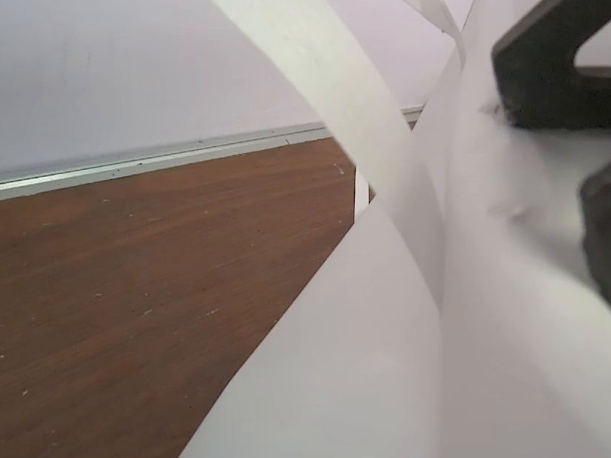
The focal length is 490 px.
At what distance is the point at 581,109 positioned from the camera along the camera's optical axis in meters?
0.08

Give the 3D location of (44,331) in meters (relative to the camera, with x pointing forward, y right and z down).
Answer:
(0.340, -0.140, 0.052)

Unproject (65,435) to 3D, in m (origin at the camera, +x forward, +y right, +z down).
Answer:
(0.298, -0.111, 0.094)

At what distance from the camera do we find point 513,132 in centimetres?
8.7

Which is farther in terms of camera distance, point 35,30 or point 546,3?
point 35,30

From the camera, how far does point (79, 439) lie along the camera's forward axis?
0.30m

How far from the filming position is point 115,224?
416 millimetres

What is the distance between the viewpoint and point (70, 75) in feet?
1.40

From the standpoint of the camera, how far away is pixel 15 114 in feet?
1.38

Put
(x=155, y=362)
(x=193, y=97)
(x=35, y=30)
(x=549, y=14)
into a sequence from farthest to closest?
1. (x=193, y=97)
2. (x=35, y=30)
3. (x=155, y=362)
4. (x=549, y=14)

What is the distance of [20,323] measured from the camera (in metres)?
0.34

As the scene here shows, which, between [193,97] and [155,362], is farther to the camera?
[193,97]

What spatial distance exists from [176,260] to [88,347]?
0.08m

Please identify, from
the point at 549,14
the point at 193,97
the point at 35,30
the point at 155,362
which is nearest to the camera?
the point at 549,14

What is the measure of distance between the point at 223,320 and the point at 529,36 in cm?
31.3

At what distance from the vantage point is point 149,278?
381 millimetres

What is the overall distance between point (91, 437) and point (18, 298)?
10.3 centimetres

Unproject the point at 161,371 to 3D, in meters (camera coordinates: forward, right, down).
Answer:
(0.330, -0.076, 0.076)

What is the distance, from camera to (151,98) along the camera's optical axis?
475 mm

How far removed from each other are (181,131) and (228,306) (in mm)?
204

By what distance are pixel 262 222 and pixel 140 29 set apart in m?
0.17

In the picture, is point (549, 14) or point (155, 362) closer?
point (549, 14)

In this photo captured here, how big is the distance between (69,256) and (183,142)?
163 mm
